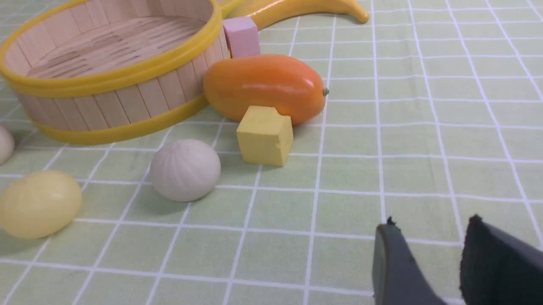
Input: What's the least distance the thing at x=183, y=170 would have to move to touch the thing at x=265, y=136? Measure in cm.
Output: 2.1 centimeters.
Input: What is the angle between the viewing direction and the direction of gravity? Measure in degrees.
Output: 48 degrees.
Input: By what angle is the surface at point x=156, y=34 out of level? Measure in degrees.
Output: 1 degree.
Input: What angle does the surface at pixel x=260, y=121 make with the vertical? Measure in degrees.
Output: 88 degrees.
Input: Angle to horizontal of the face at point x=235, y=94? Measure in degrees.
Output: 65 degrees.
